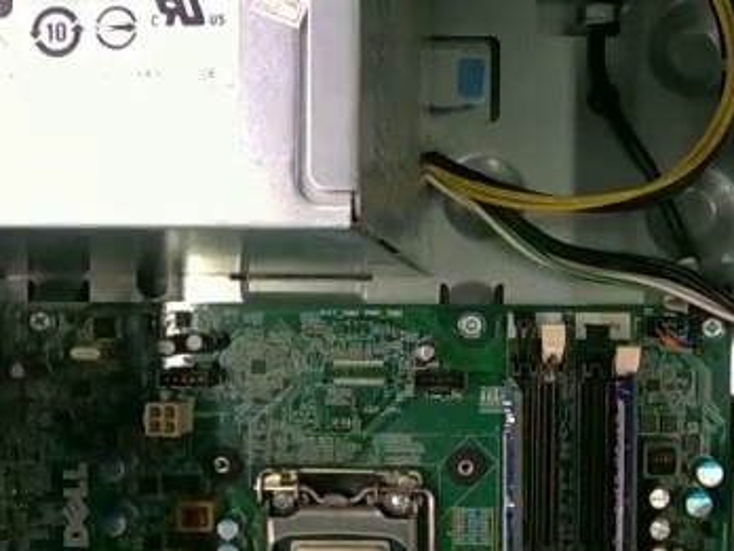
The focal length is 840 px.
The camera is separated from the silver power supply @ (47, 22) by 4.8 in.
The camera is separated from the point at (678, 533) by 9.2 in.
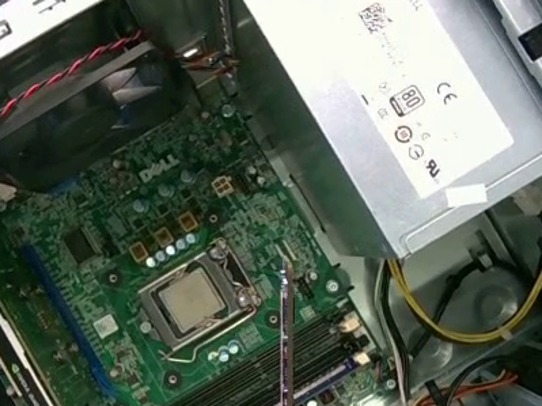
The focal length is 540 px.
The camera is separated from the processor socket @ (192, 302) by 13.2 in.
The camera is separated from the point at (307, 312) by 13.5 in.
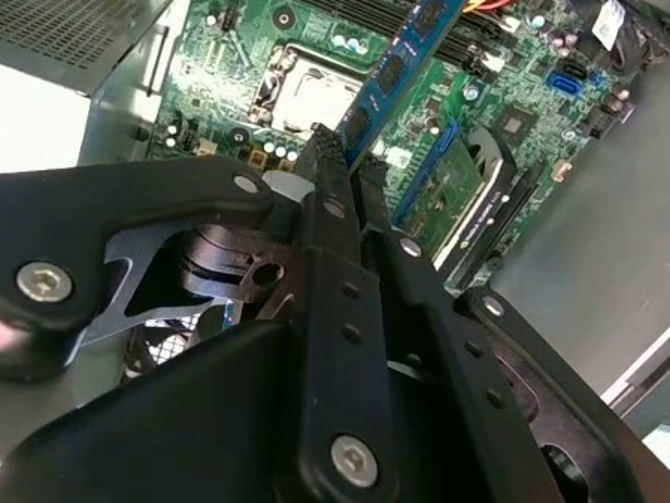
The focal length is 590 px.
The camera is separated from the point at (579, 432) by 3.9 in.
The camera is separated from the point at (640, 378) by 10.0 in.
